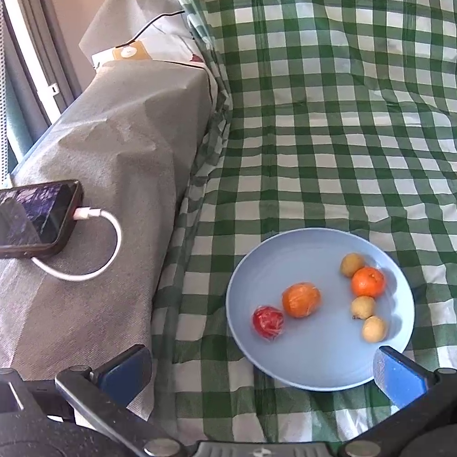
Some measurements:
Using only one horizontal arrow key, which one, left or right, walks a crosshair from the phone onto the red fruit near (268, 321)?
Right.

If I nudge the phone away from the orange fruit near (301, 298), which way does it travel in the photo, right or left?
Left.

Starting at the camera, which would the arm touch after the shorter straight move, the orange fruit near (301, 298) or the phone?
The phone.

